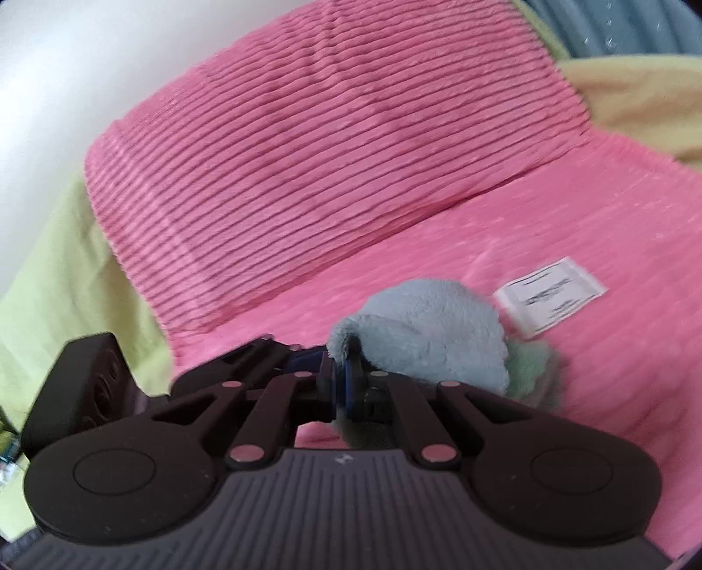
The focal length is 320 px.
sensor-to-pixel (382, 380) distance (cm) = 9.6
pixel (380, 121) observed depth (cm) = 44.9
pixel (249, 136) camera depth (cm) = 44.2
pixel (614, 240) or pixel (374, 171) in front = pixel (614, 240)
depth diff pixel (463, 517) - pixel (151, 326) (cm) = -52.4
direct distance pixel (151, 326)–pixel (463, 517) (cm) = 65.8
